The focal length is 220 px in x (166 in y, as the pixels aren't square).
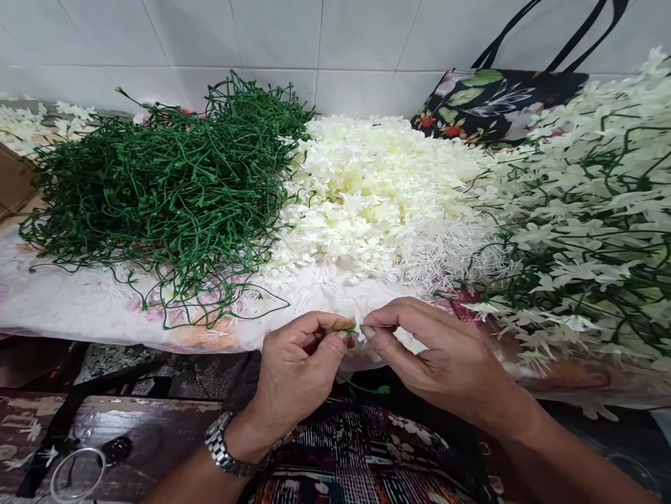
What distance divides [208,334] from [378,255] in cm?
21.8

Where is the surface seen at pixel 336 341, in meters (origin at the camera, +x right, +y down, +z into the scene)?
(0.000, 0.092, 0.175)

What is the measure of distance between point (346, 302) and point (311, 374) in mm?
117

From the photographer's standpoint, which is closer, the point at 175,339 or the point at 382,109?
the point at 175,339

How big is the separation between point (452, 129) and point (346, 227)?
380mm

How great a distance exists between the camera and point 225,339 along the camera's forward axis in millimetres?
208

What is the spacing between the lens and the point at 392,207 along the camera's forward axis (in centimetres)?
29.2

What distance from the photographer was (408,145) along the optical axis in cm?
32.5

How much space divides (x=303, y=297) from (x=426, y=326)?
13.1 cm

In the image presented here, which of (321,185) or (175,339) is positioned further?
(321,185)

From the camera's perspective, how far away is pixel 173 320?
209 millimetres

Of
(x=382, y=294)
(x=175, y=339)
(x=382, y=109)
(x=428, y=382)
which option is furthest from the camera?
(x=382, y=109)

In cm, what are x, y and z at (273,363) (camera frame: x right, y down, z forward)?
(-4.4, 10.5, 15.0)

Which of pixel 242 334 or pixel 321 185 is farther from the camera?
pixel 321 185

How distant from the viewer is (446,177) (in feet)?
1.20

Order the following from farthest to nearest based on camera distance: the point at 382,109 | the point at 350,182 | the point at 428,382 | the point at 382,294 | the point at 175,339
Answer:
the point at 382,109 > the point at 350,182 > the point at 382,294 > the point at 175,339 > the point at 428,382

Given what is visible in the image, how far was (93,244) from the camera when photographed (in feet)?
0.77

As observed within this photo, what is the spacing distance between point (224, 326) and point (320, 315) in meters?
0.11

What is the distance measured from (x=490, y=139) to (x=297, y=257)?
483 mm

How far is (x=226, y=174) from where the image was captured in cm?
23.0

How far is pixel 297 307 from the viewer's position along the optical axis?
9.40 inches

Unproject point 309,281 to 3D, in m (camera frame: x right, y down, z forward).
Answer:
(-0.033, 0.047, 0.264)

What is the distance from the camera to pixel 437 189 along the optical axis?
0.36 meters
